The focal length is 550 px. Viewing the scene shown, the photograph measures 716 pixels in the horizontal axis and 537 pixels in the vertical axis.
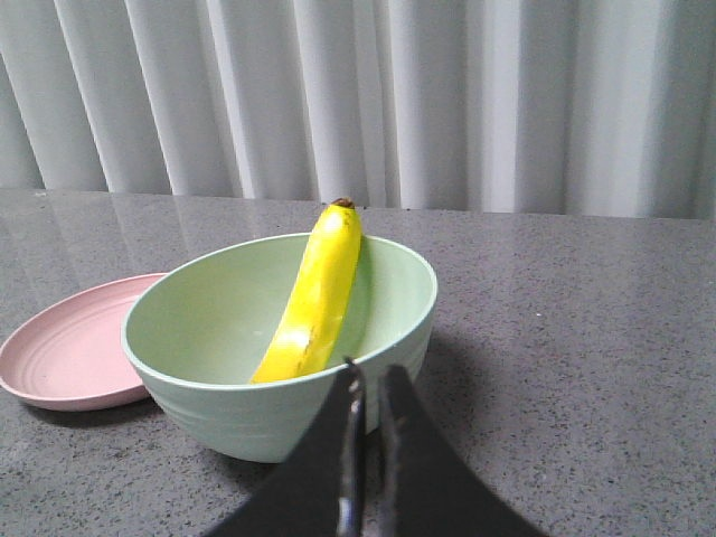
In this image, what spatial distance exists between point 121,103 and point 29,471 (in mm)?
656

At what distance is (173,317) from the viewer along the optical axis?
0.389 metres

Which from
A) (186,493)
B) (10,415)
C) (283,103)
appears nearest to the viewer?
(186,493)

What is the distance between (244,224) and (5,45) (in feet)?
1.685

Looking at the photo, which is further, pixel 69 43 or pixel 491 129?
pixel 69 43

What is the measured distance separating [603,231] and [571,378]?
0.932ft

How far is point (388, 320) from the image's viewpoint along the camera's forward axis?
0.407 metres

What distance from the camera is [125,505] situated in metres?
0.330

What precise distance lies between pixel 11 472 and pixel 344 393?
37.1 cm

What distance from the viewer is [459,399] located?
1.265ft

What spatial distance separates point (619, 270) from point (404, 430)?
0.510 metres

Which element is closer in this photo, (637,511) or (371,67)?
(637,511)

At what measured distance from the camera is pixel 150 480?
34.5cm

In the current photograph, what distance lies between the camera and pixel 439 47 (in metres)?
0.667

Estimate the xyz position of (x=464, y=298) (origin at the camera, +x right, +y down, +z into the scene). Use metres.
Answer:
(0.096, 0.039, 0.515)

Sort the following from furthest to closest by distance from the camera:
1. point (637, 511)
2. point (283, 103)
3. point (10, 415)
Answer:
point (283, 103) > point (10, 415) > point (637, 511)

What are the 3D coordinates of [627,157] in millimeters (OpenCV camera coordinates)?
(304, -114, 635)

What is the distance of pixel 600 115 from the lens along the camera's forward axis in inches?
24.98

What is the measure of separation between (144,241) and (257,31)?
0.323 m

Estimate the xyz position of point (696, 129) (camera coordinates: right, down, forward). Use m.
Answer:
(0.371, -0.141, 0.613)

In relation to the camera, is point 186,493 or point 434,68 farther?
point 434,68

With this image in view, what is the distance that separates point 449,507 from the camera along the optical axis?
0.067 m

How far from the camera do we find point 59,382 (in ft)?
1.475
